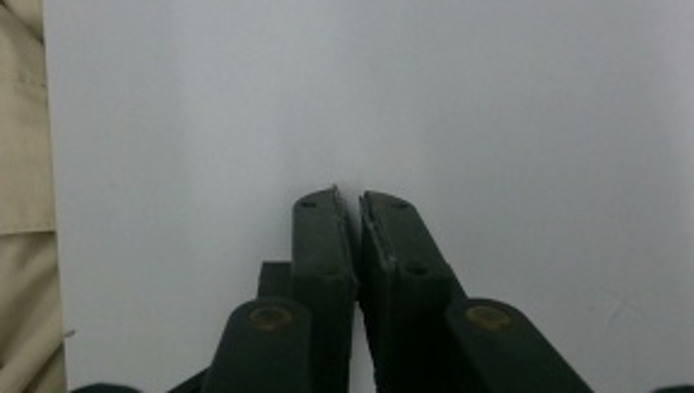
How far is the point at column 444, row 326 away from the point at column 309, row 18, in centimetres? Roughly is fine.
7 centimetres
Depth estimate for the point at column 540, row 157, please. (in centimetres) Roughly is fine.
12 centimetres
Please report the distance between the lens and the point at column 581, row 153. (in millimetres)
118 millimetres
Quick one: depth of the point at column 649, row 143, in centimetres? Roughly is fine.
12 centimetres
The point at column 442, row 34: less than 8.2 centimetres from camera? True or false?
False
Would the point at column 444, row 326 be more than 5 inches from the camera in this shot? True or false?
False
